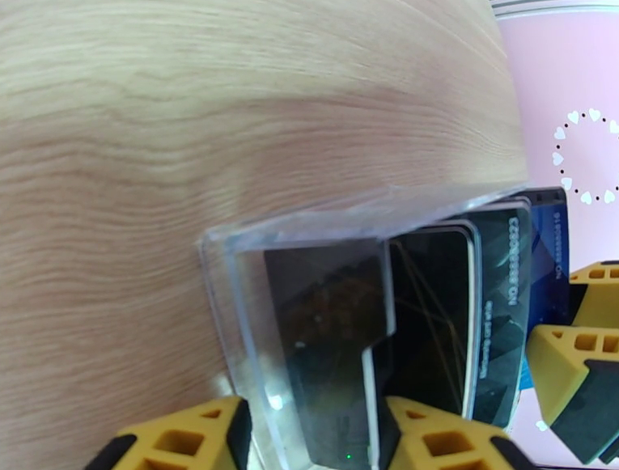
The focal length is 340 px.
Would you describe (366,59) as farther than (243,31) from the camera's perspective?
Yes

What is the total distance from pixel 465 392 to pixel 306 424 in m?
0.053

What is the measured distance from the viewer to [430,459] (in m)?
0.056

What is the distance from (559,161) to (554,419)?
1.799ft

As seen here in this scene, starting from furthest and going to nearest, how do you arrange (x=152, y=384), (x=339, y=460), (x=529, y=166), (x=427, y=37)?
1. (x=529, y=166)
2. (x=427, y=37)
3. (x=339, y=460)
4. (x=152, y=384)

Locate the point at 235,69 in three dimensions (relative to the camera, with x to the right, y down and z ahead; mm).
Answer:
(-22, -50, 92)

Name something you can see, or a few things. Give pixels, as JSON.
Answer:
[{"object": "clear rack", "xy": [240, 315]}]

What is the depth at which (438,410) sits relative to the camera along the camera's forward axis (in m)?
0.076

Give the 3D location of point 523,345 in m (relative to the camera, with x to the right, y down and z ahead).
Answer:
(0.073, 0.036, 0.092)

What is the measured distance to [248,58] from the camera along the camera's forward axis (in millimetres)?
95

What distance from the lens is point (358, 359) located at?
0.268 ft

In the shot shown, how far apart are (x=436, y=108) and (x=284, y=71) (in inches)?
4.79

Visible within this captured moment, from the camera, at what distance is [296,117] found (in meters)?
0.110

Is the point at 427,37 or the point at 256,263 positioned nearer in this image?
the point at 256,263

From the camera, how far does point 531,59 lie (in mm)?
442

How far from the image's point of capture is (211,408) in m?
0.078

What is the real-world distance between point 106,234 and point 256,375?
2.45 inches

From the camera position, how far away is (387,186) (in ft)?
0.488
